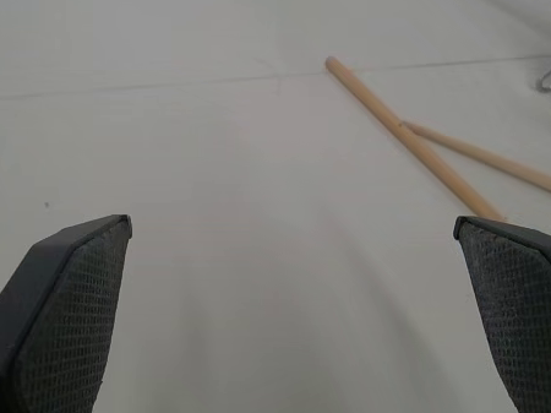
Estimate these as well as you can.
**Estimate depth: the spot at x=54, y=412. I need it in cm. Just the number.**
6.4

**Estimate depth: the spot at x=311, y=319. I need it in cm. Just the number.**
18.7

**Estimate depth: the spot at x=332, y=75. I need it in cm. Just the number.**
33.0

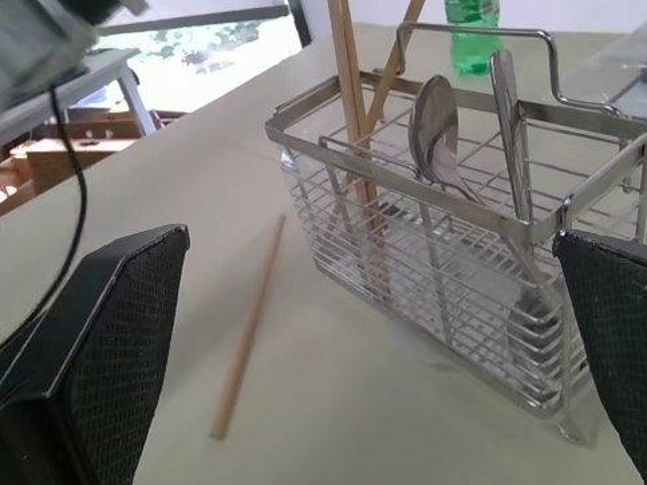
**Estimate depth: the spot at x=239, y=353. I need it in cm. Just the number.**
38.3

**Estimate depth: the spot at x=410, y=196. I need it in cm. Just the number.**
26.1

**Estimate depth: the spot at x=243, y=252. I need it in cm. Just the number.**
47.8

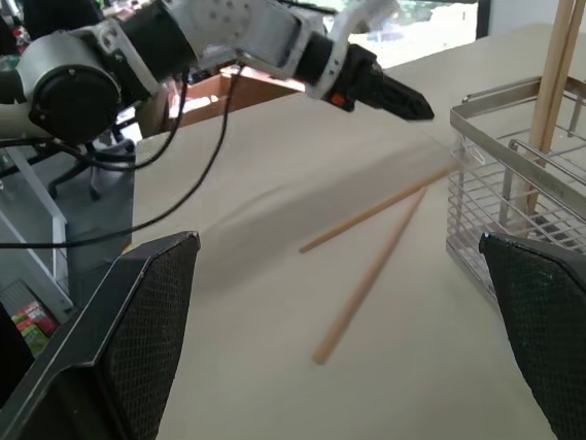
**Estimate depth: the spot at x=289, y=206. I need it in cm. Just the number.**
45.9

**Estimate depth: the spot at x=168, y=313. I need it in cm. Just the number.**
7.8

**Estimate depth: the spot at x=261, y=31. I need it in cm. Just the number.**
34.8

